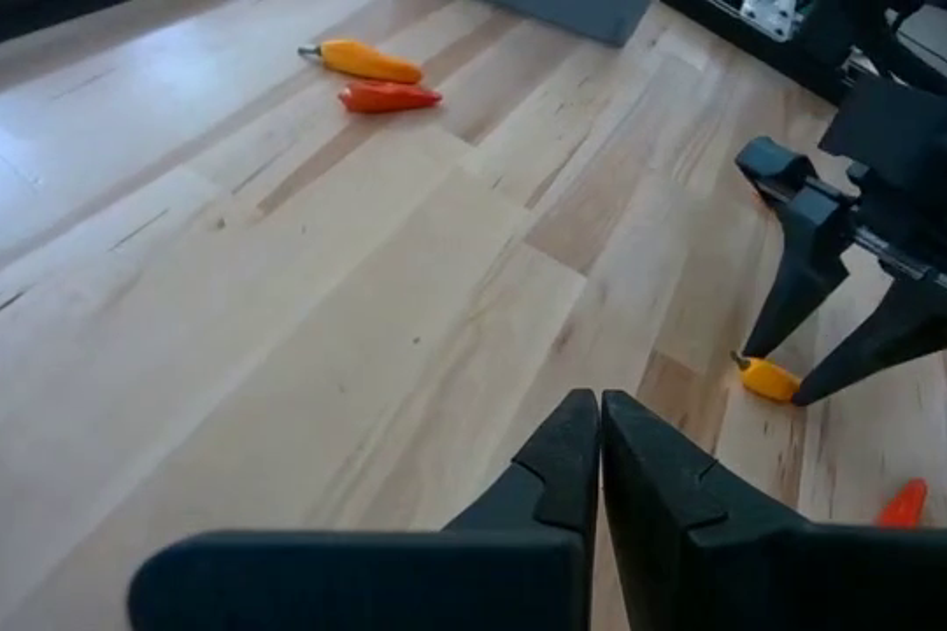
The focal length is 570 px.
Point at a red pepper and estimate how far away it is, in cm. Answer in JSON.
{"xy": [369, 97], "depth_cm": 29.7}
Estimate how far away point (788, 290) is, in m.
0.281
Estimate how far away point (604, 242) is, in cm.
30.9
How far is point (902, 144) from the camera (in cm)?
21.0
